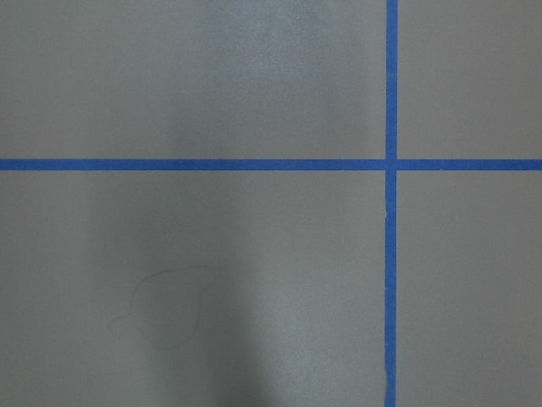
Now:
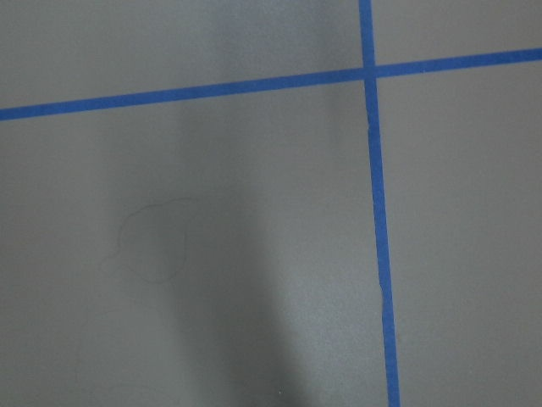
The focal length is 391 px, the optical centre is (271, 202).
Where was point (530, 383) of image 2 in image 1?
out of view
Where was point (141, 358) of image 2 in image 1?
out of view
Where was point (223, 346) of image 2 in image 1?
out of view
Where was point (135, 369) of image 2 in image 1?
out of view
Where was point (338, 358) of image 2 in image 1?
out of view
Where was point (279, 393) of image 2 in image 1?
out of view
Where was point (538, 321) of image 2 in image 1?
out of view
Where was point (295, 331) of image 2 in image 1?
out of view
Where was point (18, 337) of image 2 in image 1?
out of view
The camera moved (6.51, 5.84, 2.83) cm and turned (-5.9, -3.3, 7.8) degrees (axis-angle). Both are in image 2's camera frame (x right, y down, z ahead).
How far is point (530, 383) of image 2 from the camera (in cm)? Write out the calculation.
Same point in image 1: out of view, so can't triangulate
Estimated depth ≈ 32.8 cm
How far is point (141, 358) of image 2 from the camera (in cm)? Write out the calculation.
Same point in image 1: out of view, so can't triangulate
Estimated depth ≈ 34.3 cm
